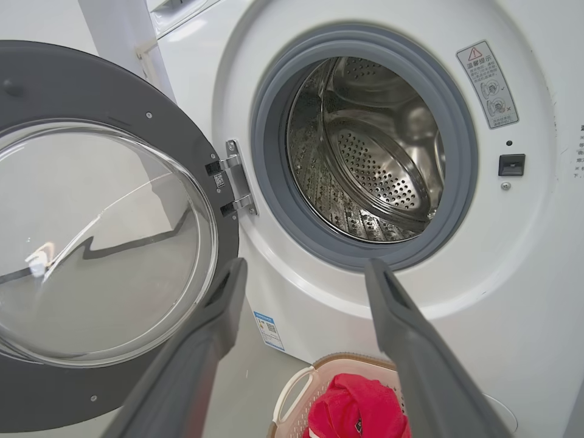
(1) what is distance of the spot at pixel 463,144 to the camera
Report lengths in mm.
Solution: 310 mm
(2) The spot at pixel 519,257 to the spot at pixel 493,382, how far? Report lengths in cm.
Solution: 19.8 cm
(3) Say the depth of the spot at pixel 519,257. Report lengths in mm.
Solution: 311 mm
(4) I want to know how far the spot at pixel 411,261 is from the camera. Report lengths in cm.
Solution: 40.7 cm
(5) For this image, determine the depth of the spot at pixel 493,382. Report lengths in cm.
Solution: 38.9 cm
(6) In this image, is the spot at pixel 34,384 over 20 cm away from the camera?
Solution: Yes
